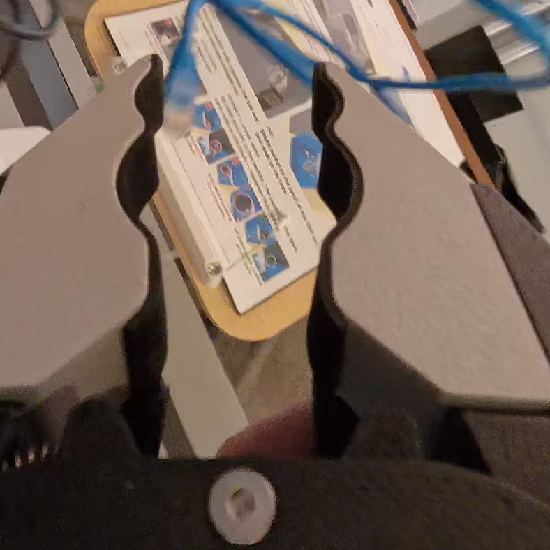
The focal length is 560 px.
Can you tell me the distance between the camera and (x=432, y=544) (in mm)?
56

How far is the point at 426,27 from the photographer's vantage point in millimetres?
3770

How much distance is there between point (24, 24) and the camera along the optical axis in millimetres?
633

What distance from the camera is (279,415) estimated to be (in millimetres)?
238

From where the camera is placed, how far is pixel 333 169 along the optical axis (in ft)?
0.343

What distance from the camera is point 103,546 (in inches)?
2.14

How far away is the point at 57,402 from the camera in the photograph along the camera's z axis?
6.9cm

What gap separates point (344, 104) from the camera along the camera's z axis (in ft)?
0.360

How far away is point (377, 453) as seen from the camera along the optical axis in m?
0.065
